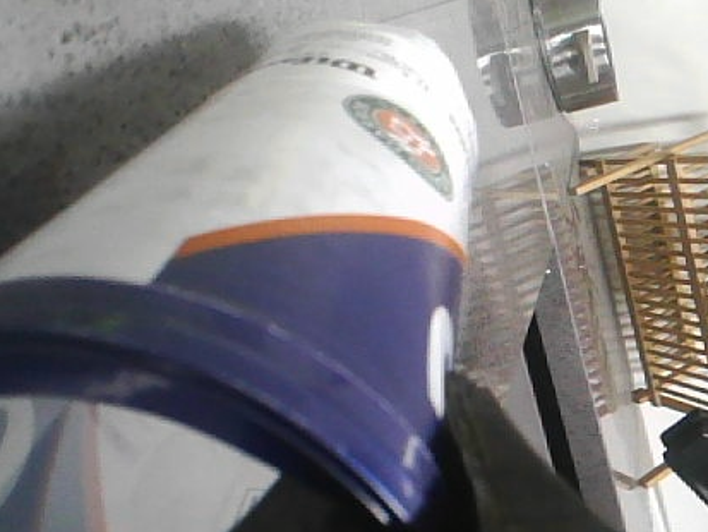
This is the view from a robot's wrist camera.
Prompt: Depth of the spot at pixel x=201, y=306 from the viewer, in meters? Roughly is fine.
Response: The camera sees the spot at pixel x=201, y=306 at a depth of 0.09 meters.

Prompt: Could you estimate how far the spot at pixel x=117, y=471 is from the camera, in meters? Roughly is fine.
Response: The spot at pixel x=117, y=471 sits 0.12 meters from the camera.

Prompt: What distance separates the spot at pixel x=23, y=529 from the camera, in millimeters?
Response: Relative to the camera, the spot at pixel x=23, y=529 sits at a depth of 121 millimeters.

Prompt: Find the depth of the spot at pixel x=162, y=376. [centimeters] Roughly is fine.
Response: The spot at pixel x=162, y=376 lies at roughly 9 centimeters from the camera.

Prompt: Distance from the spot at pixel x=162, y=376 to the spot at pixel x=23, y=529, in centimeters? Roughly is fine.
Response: In the real scene, the spot at pixel x=23, y=529 and the spot at pixel x=162, y=376 are separated by 5 centimeters, point to point.

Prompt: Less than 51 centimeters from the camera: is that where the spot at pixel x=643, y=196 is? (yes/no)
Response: No

